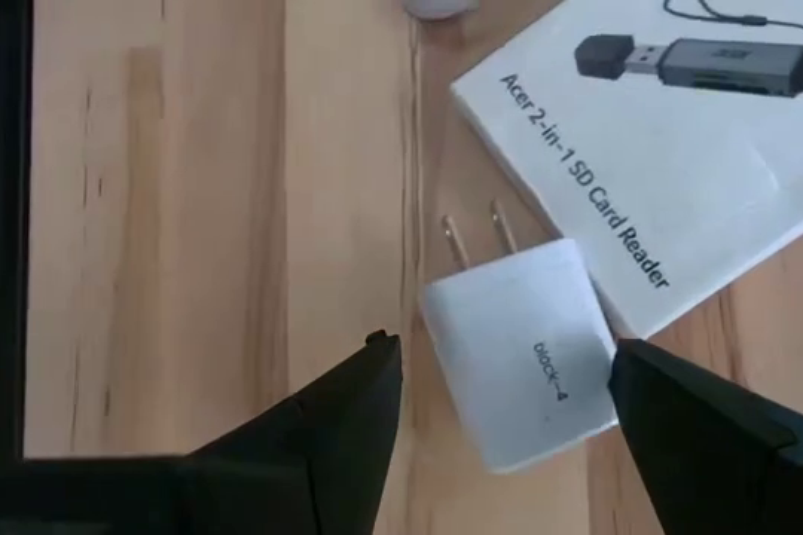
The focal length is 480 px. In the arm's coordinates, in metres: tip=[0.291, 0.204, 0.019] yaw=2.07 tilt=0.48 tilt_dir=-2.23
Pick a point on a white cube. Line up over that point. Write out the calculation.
White cube: pixel (519, 354)
Going straight down, the gripper lands at: (512, 351)
Gap right in the image ≈ 0.002 m
Gap up in the image ≈ -0.001 m
Image right, in the arm's axes = (cos(yaw), sin(yaw)) = (cos(2.07), sin(2.07)) = (-0.479, 0.878)
Image up, in the arm's axes = (-sin(yaw), cos(yaw)) = (-0.878, -0.479)
Move = gap right · image right + gap up · image up = 0.002 · (-0.479, 0.878) + (-0.001) · (-0.878, -0.479) = (0.000, 0.002) m
New position = tip + move = (0.291, 0.204) + (0.000, 0.002) = (0.291, 0.206) m
Distance to move = √(0.000² + 0.002²) = 0.002 m
Lined up before the move (within 0.02 m)? 0.002 < 0.02, so yes
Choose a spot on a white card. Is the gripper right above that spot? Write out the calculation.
White card: pixel (696, 164)
Going straight down, the gripper lands at: (512, 351)
Gap right in the image ≈ 0.044 m
Gap up in the image ≈ 0.045 m
Image right, in the arm's axes = (cos(yaw), sin(yaw)) = (cos(2.07), sin(2.07)) = (-0.479, 0.878)
Image up, in the arm's axes = (-sin(yaw), cos(yaw)) = (-0.878, -0.479)
Move = gap right · image right + gap up · image up = 0.044 · (-0.479, 0.878) + 0.045 · (-0.878, -0.479) = (-0.061, 0.017) m
New position = tip + move = (0.291, 0.204) + (-0.061, 0.017) = (0.230, 0.221) m
Distance to move = √((-0.061)² + 0.017²) = 0.063 m
Lined up (within 0.02 m)? 0.063 ≥ 0.02, so no
